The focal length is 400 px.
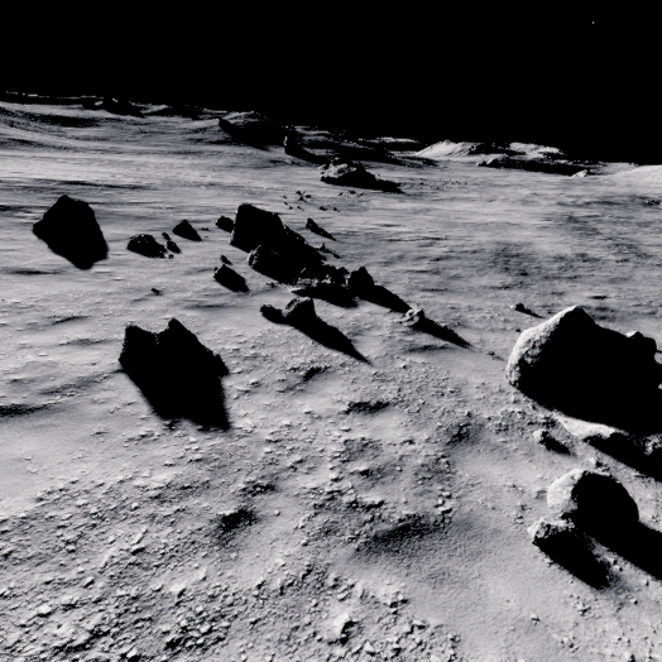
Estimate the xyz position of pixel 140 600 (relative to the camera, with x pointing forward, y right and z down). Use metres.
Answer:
(2.44, -1.16, 1.65)

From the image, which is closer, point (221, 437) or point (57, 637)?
point (57, 637)

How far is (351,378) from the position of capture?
569 cm

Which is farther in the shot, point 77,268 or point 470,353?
point 77,268

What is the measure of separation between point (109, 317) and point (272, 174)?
42.8 metres

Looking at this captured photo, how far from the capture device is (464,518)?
135 inches

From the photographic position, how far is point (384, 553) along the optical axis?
2.98m

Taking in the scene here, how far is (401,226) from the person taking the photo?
66.4 ft

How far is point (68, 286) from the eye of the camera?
8030mm

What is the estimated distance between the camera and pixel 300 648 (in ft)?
7.51

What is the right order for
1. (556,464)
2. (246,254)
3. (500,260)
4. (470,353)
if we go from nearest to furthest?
1. (556,464)
2. (470,353)
3. (246,254)
4. (500,260)

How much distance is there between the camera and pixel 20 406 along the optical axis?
4.18 m

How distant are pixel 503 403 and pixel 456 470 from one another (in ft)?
6.10

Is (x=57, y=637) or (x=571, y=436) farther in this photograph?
(x=571, y=436)

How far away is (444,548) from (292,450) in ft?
5.38

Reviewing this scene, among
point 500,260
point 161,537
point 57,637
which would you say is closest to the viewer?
point 57,637

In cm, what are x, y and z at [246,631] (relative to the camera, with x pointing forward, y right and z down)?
(235, -49, 177)

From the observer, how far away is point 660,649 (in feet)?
8.33

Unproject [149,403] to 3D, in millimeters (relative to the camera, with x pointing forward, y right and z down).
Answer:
(4510, -2025, 815)

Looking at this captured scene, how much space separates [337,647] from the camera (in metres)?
2.32

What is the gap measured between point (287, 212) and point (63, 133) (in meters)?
73.5

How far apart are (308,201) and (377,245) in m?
12.0

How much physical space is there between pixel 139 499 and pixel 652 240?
27558 millimetres
